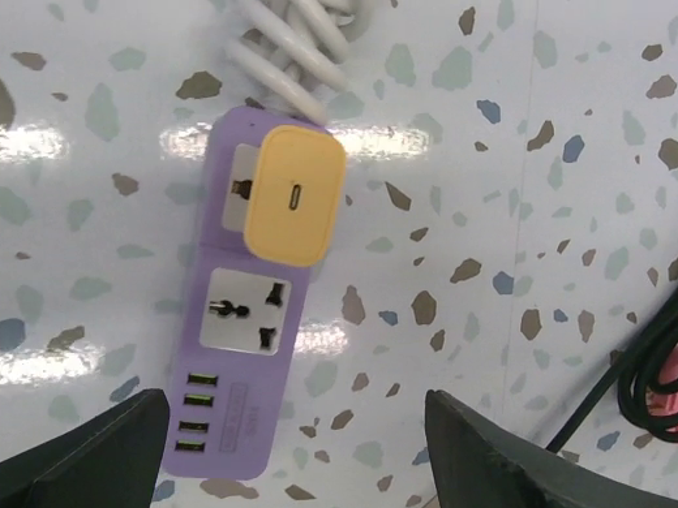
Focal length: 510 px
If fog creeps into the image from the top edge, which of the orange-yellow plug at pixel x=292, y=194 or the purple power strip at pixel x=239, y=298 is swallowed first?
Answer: the orange-yellow plug
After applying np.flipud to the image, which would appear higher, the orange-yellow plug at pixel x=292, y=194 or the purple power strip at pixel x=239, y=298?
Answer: the purple power strip
